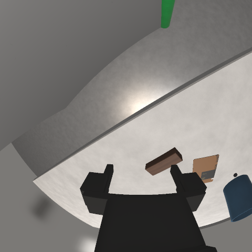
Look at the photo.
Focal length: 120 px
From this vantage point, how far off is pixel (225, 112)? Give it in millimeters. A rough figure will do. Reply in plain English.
It's 130 millimetres away.

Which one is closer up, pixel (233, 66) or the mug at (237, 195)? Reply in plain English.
That would be pixel (233, 66).

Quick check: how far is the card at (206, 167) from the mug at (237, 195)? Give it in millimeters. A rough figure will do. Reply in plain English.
Approximately 123 millimetres.

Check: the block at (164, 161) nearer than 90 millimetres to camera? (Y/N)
N

